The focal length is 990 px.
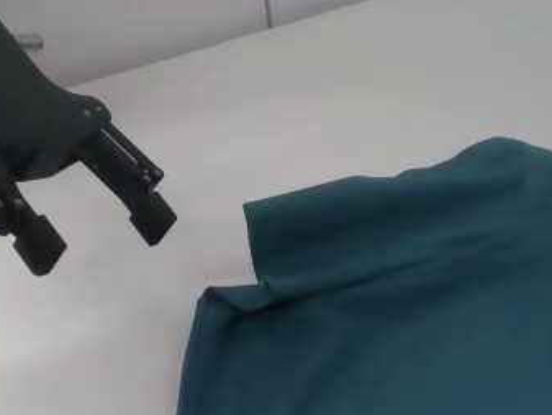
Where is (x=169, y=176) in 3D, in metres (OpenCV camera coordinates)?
(-0.073, -0.021, 0.678)

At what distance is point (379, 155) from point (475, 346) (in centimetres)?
19.8

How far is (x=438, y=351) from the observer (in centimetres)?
48.6

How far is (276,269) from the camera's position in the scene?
0.56 metres

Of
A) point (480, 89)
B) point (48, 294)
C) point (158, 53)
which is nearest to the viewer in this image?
point (48, 294)

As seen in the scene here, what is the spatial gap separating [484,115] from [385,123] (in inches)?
2.56

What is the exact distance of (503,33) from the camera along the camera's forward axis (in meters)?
0.78

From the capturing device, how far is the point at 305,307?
1.731ft

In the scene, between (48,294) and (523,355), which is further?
(48,294)

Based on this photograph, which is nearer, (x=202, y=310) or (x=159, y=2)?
(x=202, y=310)

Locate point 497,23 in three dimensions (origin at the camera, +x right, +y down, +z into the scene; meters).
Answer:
(0.175, -0.145, 0.797)

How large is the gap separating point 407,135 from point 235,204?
5.04 inches

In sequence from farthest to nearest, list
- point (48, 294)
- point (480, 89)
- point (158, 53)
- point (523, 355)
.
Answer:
point (158, 53) > point (480, 89) > point (48, 294) > point (523, 355)

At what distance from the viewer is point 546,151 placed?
612 millimetres

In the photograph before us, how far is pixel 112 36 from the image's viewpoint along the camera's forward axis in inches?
32.83

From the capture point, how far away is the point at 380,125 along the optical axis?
68.8 cm

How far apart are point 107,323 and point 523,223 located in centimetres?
23.7

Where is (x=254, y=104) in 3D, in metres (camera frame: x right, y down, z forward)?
(-0.016, -0.078, 0.750)

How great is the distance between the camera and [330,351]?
49.8cm

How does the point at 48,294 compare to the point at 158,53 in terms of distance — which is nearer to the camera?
the point at 48,294

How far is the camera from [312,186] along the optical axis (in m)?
0.63

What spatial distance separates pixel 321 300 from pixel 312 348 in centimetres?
3.7

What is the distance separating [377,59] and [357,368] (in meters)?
0.35
